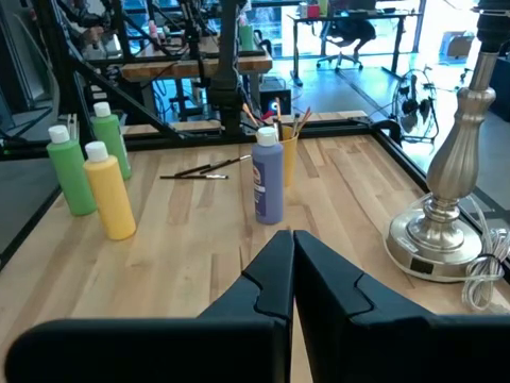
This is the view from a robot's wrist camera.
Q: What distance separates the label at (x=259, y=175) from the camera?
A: Around 21.7 inches
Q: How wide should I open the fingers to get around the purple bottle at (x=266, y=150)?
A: Around 1.8 inches
